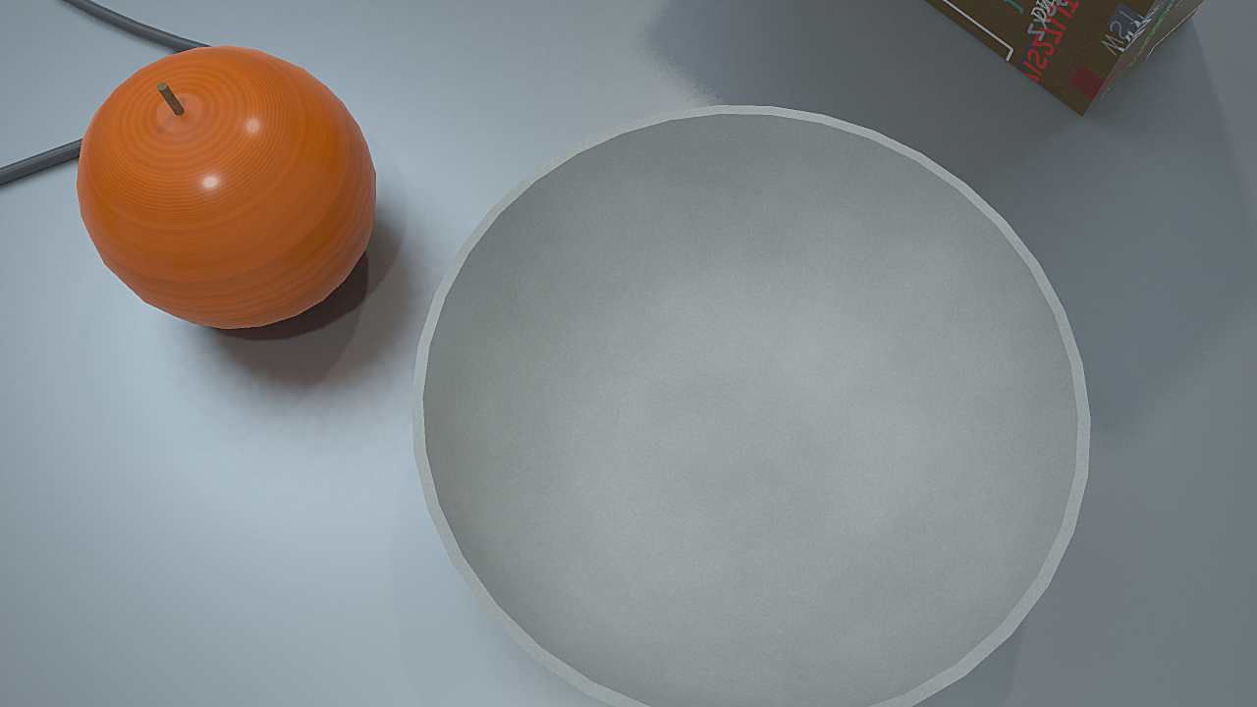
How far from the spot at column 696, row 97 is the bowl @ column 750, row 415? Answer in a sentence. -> Taking depth into account, the bowl @ column 750, row 415 and the spot at column 696, row 97 are 4.6 in apart.
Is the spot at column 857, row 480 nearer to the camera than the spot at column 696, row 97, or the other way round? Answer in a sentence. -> Between the spot at column 696, row 97 and the spot at column 857, row 480, the one closer to the camera is the spot at column 857, row 480.
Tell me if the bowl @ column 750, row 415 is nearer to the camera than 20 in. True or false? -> true
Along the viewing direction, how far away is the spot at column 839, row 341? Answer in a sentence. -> The estimated depth of the spot at column 839, row 341 from the camera is 12.2 in.
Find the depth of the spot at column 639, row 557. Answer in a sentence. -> In this image, the depth of the spot at column 639, row 557 is roughly 11.2 in.
